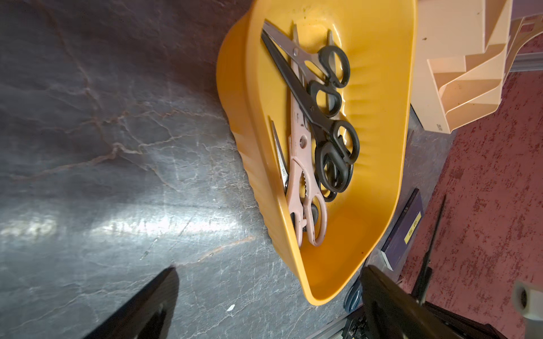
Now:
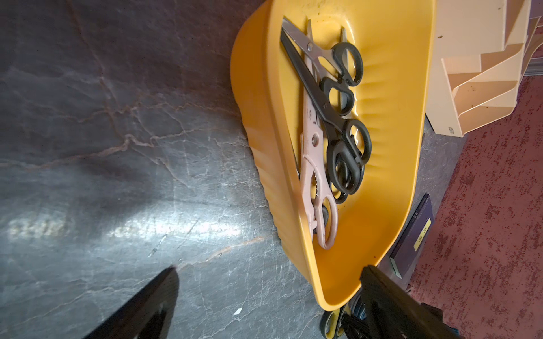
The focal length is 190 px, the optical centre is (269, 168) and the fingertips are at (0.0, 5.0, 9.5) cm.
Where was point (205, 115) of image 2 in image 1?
[193, 121]
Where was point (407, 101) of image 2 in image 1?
[392, 102]
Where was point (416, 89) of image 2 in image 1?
[400, 91]
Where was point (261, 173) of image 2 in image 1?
[249, 175]
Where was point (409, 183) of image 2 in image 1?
[396, 180]
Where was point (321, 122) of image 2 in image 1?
[309, 124]
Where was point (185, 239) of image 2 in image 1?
[177, 241]
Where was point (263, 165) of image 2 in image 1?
[251, 169]
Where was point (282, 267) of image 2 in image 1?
[274, 264]
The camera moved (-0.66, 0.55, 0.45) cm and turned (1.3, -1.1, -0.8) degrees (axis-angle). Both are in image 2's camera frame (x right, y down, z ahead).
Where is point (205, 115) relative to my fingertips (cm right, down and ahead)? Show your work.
In image 1: (193, 121)
Lens distortion: small
Without the rotation = (193, 121) rotated by (-1.3, 1.1, 0.8) degrees = (198, 125)
Shift in y = 125 - 115 = 10 px
Pixels from centre = 125 - 168 = -43 px
Depth = (focal length * move down - pixels from centre * move ahead) / shift = (190 * 0.55 - (-43) * 0.45) / 10 = (104.5 - (-19.35)) / 10 = 123.85 / 10 = 12.4 cm
Right of the camera ~ -4.1 cm
Down from the camera ~ -3.2 cm
From the fingertips = (right, down, depth) - fingertips = (-4.1, -3.2, 12.4) - (0.0, 5.0, 9.5) = (-4.1, -8.2, 2.9) cm
Between the fingers? no
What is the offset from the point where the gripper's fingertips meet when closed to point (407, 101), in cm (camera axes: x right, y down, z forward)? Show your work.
In image 1: (392, 102)
Lens distortion: small
Without the rotation = (392, 102) rotated by (-1.3, 1.1, 0.8) degrees = (397, 108)
Shift in x = 397 - 407 = -10 px
Pixels from centre = 397 - 269 = 128 px
Depth = (focal length * move right - pixels from centre * move ahead) / shift = (190 * (-0.66) - 128 * 0.45) / (-10) = (-125.4 - 57.6) / (-10) = -183 / (-10) = 18.3 cm
Right of the camera ~ 13.3 cm
Down from the camera ~ -6.0 cm
From the fingertips = (right, down, depth) - fingertips = (13.3, -6.0, 18.3) - (0.0, 5.0, 9.5) = (13.3, -11.0, 8.8) cm
Between the fingers? no
